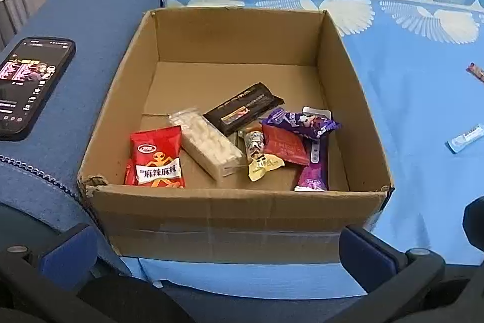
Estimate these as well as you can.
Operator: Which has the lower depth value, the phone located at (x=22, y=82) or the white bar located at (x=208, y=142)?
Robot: the phone
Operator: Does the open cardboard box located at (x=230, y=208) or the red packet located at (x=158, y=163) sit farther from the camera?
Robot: the red packet
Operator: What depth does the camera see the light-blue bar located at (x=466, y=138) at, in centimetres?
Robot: 50.9 centimetres
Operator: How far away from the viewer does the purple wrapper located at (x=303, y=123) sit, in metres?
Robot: 0.454 metres
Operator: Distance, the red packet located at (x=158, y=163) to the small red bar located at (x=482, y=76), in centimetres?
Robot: 65.2 centimetres
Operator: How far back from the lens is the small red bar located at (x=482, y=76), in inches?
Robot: 24.3 inches
